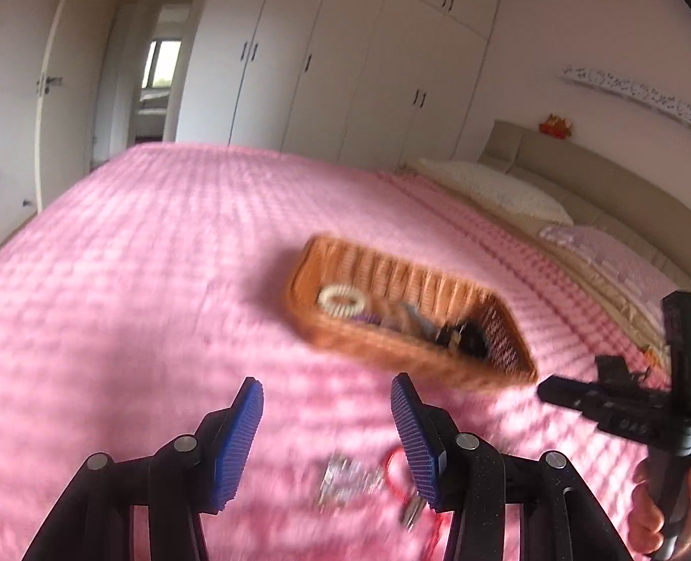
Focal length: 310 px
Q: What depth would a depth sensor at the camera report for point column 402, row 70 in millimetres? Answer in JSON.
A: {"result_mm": 1838}
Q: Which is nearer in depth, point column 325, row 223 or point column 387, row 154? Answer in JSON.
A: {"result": "point column 325, row 223"}
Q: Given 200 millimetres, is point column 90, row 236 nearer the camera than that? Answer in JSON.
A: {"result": false}
